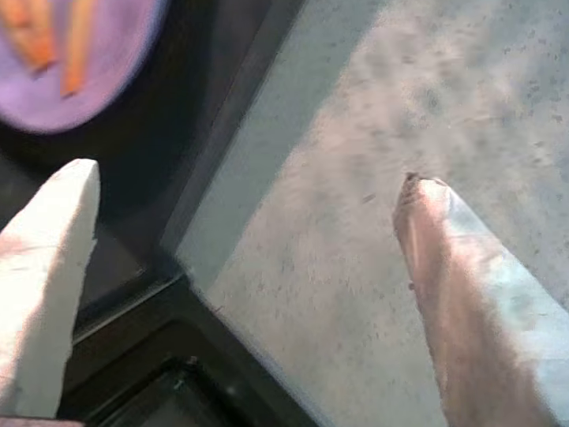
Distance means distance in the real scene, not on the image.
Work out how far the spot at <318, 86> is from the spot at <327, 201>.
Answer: 0.063 meters
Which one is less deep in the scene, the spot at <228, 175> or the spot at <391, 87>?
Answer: The spot at <391, 87>
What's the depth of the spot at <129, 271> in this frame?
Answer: 0.318 meters
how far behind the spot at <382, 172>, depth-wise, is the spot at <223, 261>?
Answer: 0.075 meters
